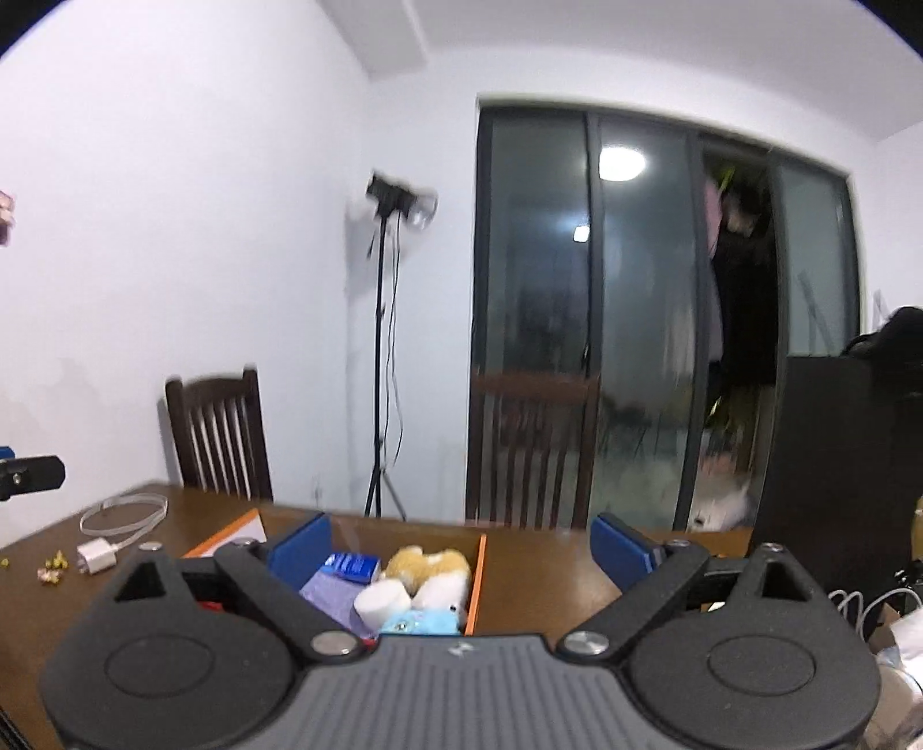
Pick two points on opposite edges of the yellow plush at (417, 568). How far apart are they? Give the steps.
Physical span: about 9.2 cm
Opposite edges: (387, 578), (461, 554)
Span in pixels = sqrt((461 - 387)^2 + (578 - 554)^2) = 78 px
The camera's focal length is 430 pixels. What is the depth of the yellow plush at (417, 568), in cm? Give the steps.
Distance from the camera = focal length * physical span / span in pixels = 430 * 9.2 / 78 = 50.7 cm
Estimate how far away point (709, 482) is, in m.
2.342
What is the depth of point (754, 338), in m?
2.494
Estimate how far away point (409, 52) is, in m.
1.572
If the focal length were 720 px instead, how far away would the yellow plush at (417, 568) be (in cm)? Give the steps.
Distance from the camera = focal length * physical span / span in pixels = 720 * 9.2 / 78 = 84.9 cm
